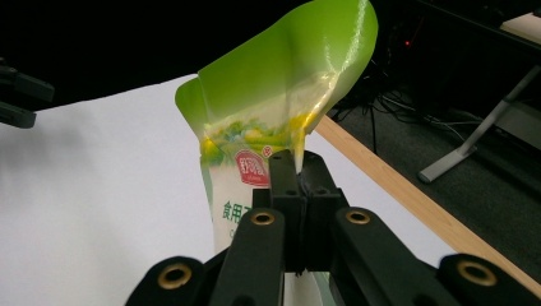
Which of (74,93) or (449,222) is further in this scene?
(74,93)

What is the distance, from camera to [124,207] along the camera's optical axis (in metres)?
0.36

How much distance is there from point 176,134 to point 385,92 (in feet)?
6.30

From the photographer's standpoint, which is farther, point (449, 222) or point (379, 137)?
point (379, 137)

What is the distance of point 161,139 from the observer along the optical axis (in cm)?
45.5

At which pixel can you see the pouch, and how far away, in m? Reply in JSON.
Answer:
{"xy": [281, 115], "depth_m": 0.126}

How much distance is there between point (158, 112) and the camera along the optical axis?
50.1 centimetres

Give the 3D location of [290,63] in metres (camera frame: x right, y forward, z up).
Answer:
(0.008, 0.116, 0.037)

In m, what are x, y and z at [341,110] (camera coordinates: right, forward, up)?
(0.459, 1.787, 0.274)

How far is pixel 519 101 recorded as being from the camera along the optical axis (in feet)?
4.45

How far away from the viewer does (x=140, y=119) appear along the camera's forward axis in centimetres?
48.2

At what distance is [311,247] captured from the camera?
0.266 feet

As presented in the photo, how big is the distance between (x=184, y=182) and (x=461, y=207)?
1.48m

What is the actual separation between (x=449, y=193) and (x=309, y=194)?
165.5cm

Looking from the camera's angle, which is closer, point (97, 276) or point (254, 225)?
point (254, 225)

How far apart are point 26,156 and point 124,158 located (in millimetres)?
132

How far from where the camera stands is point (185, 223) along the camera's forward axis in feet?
1.17

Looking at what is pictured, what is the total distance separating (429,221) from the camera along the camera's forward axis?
0.43 metres
